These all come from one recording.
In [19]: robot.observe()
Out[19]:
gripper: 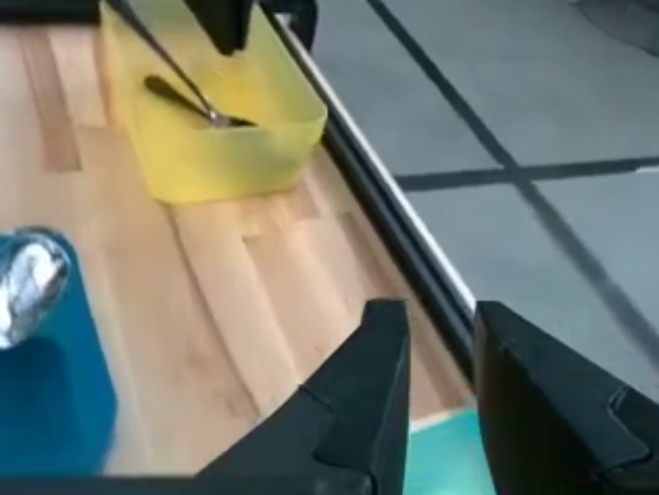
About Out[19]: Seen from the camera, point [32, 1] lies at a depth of 0.6 meters.
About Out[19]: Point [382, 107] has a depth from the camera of 2.2 meters.
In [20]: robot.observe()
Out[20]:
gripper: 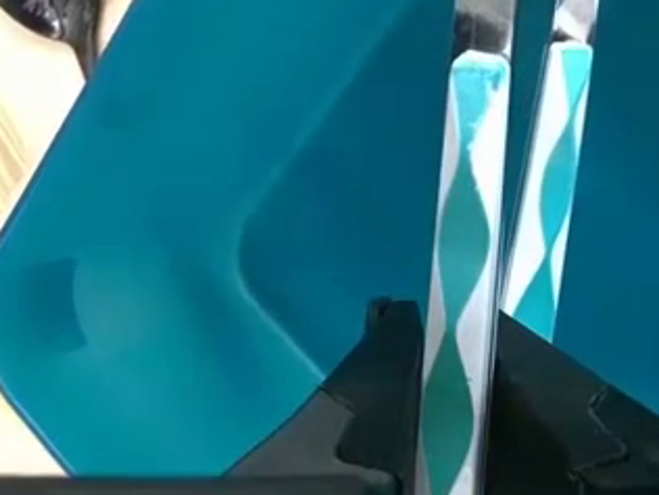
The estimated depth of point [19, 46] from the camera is 0.2 meters.
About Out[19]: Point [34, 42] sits 0.6 meters from the camera.
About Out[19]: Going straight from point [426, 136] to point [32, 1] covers 1.7 meters.
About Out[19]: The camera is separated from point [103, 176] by 0.5 meters.
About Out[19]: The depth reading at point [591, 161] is 2.2 meters.
